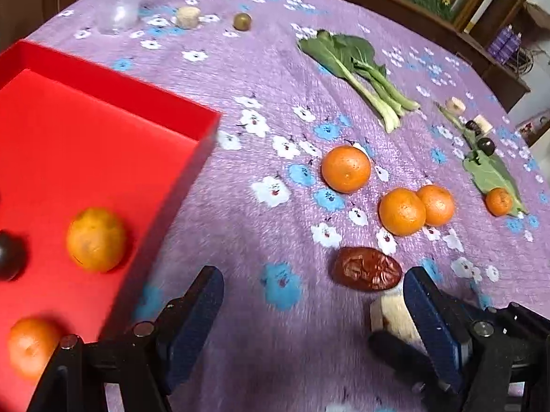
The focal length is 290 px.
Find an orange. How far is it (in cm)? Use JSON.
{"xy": [402, 212], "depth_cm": 19.5}
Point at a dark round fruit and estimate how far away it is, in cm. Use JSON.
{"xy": [485, 144], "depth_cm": 34.5}
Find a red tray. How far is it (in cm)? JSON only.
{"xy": [152, 138], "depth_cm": 17.8}
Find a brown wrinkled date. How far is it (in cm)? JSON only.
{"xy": [363, 269], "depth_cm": 16.0}
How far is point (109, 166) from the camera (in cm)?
15.3
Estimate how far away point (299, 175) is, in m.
0.209
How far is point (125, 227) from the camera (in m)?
0.139
